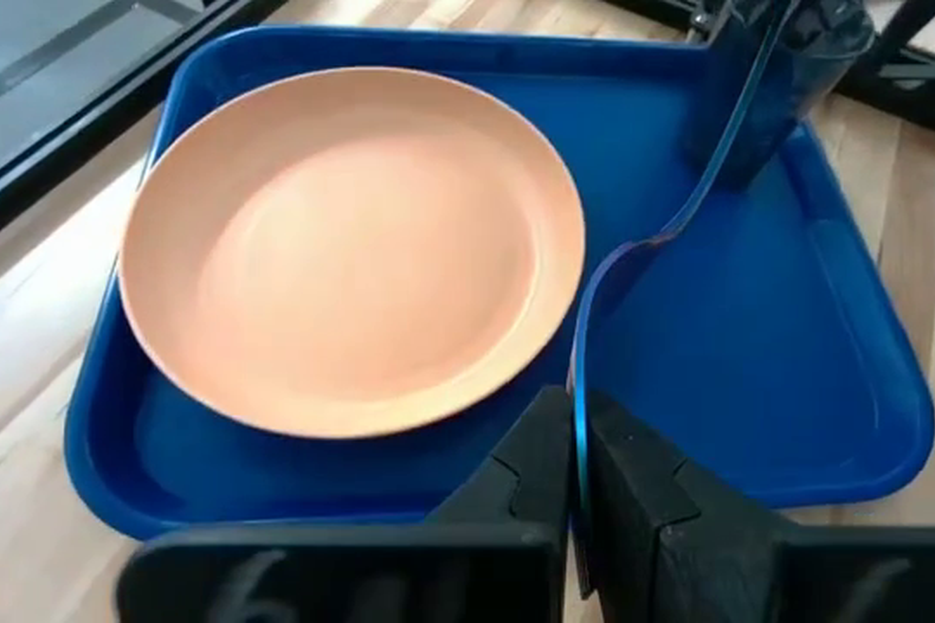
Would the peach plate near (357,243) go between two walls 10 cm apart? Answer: no
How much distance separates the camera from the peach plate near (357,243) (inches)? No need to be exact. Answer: Its depth is about 14 in.
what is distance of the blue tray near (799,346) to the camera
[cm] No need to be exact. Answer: 35 cm or so.
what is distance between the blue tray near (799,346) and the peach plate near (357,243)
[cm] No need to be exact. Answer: Close to 28 cm.
